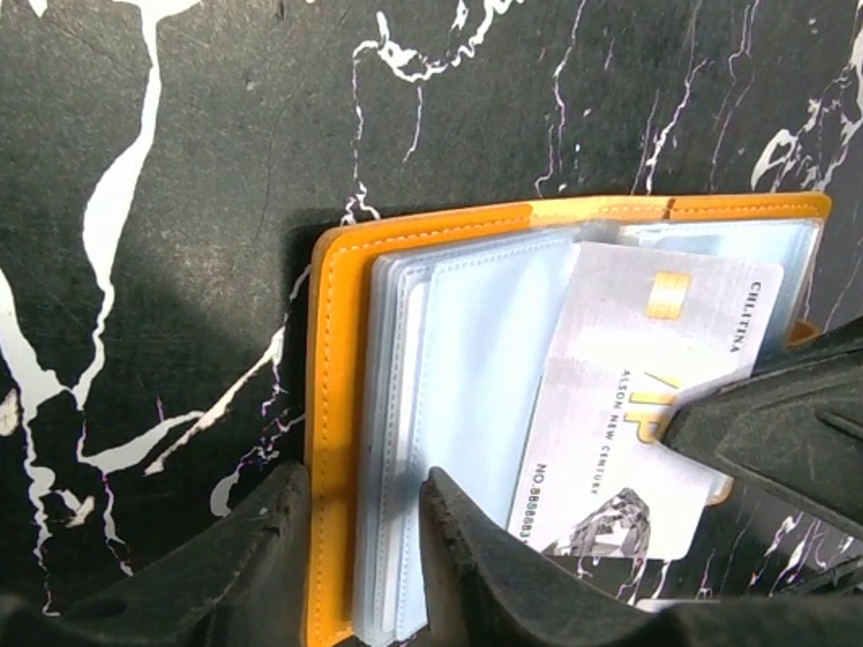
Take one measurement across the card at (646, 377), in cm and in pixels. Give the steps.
Actual size ≈ 8.5 cm
Opposite edges: (592, 557), (684, 253)
Size in pixels = √((684 - 592)² + (557 - 253)²) = 318 px
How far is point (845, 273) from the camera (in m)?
0.271
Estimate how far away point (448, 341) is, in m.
0.141
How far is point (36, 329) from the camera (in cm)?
10.8
